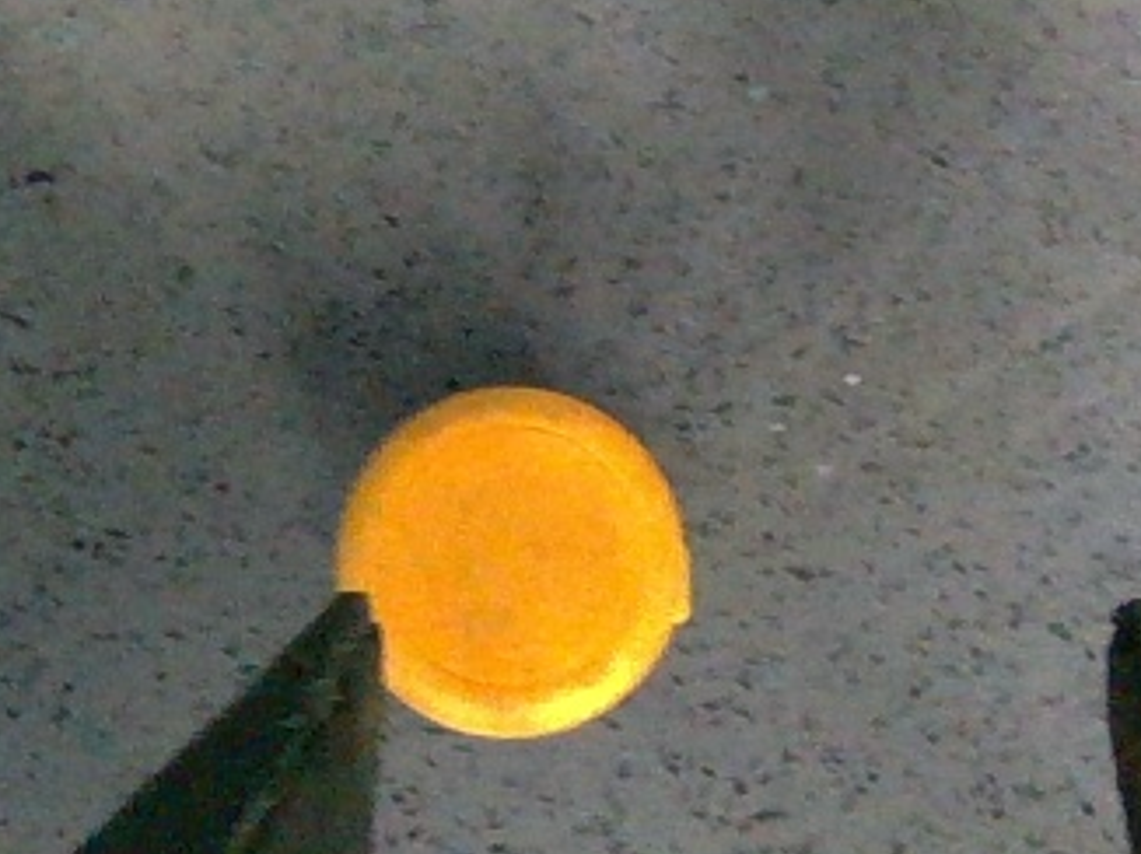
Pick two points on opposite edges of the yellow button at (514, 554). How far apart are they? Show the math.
Actual size: about 3.6 cm
Endpoints: (445, 400), (588, 720)
Size in the image = sqrt((588 - 445)^2 + (720 - 400)^2) = 350 px
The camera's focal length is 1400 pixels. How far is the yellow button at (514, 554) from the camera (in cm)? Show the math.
Depth = focal length * actual size / size in the image = 1400 * 3.6 / 350 = 14.4 cm
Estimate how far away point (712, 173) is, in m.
0.24
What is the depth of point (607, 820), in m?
0.21
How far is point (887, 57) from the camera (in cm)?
24.6
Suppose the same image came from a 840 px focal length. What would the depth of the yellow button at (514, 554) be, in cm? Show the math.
Depth = focal length * actual size / size in the image = 840 * 3.6 / 350 = 8.6 cm
